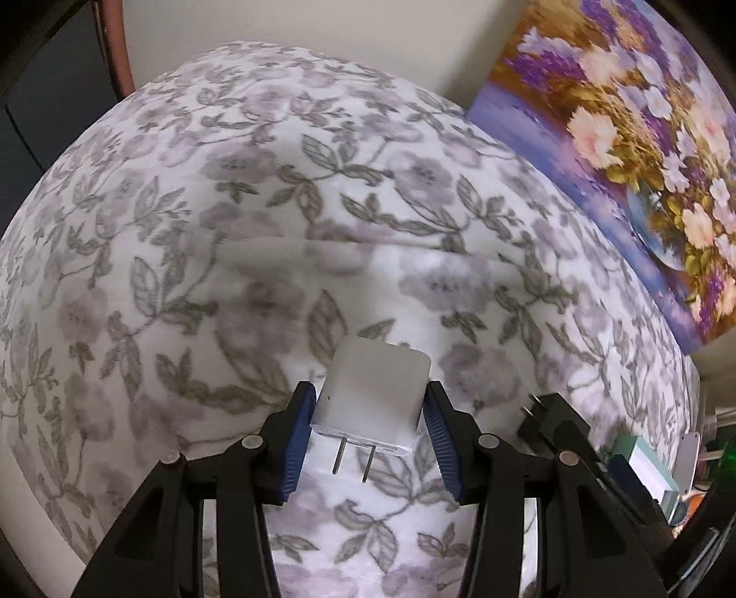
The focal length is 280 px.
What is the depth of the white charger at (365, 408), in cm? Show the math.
Actual span ≈ 4.1 cm
Endpoints: (319, 398), (418, 421)
Apparent span = √((418 − 319)² + (421 − 398)²) = 102 px
Depth = focal length × actual span / apparent span = 280 × 4.1 / 102 = 11.3 cm
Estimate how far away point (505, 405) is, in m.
0.182
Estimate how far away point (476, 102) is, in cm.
26.3
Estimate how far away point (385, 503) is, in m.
0.150
